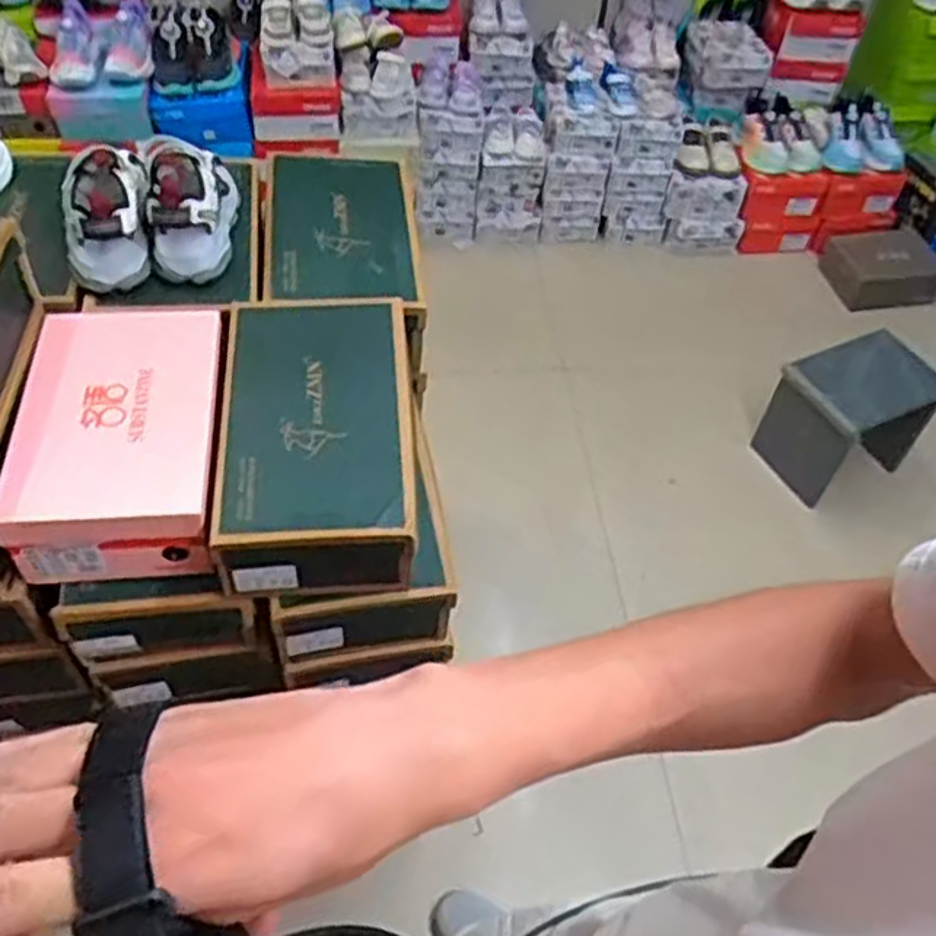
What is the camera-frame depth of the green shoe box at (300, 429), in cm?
95.0
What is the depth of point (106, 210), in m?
0.989
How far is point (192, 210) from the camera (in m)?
1.022
